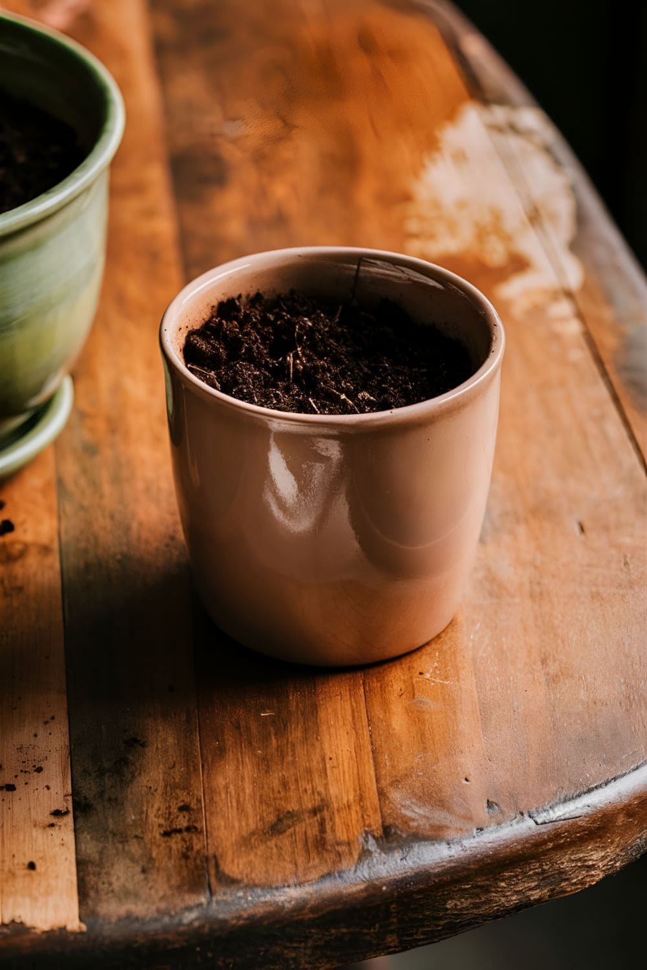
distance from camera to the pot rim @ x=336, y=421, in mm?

Its depth is about 557 mm.

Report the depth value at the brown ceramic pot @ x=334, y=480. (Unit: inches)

About 22.5 in.

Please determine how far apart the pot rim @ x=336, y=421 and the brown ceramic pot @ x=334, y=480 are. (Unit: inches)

roughly 1.0 in

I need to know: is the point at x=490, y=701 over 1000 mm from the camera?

no

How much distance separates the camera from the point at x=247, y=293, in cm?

About 64.8 cm from the camera.

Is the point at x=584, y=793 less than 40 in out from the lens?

yes

